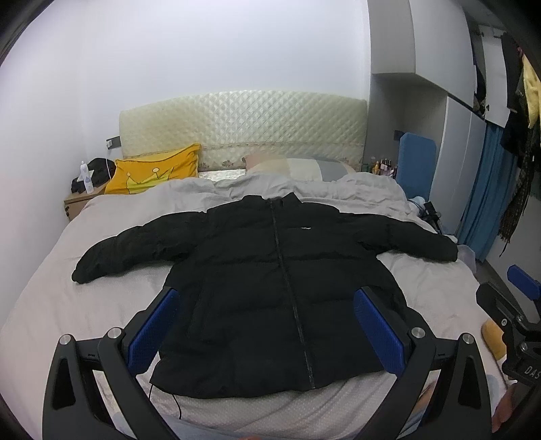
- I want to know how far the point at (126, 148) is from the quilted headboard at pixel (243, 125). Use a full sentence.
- The segment joining the point at (126, 148) and the quilted headboard at pixel (243, 125) has a length of 87.3 centimetres.
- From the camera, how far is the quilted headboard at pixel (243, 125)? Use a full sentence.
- Measured from the camera, the quilted headboard at pixel (243, 125) is 122.4 centimetres away.
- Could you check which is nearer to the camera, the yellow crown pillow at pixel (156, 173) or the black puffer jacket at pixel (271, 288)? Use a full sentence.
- In the comparison between the yellow crown pillow at pixel (156, 173) and the black puffer jacket at pixel (271, 288), the closer to the camera is the black puffer jacket.
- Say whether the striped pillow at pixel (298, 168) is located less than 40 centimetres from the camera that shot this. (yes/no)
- no
